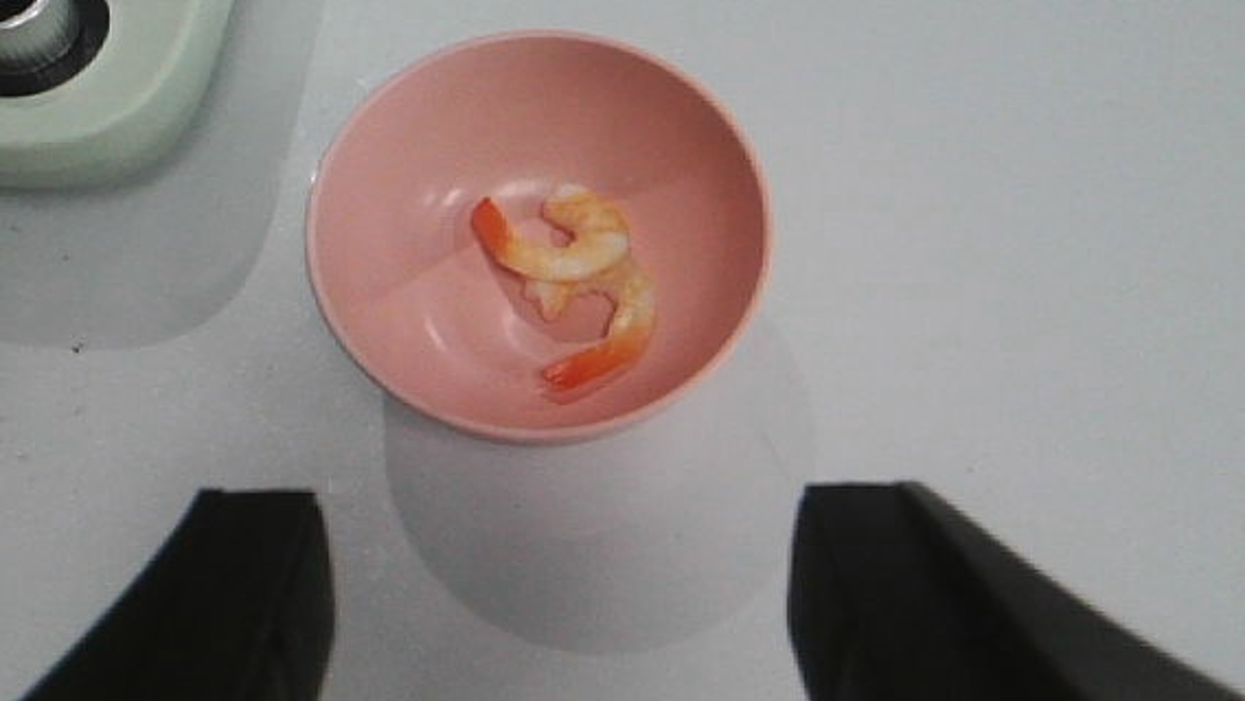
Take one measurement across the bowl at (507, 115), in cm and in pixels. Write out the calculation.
True size: about 13.3 cm
Edge pixels: (307, 236), (770, 236)
Apparent size = 770 - 307 = 463 px
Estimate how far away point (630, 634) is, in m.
0.315
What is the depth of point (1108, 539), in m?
0.326
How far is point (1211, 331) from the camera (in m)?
0.355
